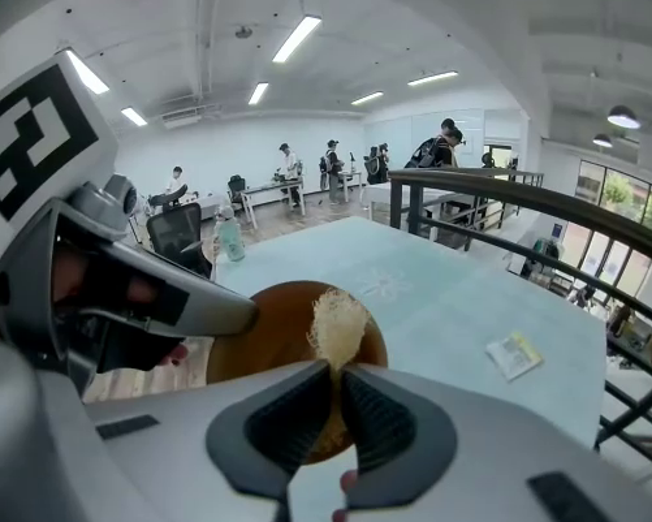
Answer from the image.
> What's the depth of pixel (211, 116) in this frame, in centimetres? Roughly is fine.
419 cm
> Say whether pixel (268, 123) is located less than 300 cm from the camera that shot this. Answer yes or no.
no
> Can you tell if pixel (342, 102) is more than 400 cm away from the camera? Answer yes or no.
yes
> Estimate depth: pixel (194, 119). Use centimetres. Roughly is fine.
402 cm
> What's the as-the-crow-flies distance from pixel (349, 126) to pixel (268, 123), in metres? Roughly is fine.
2.50 m
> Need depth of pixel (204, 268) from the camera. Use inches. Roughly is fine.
58 in
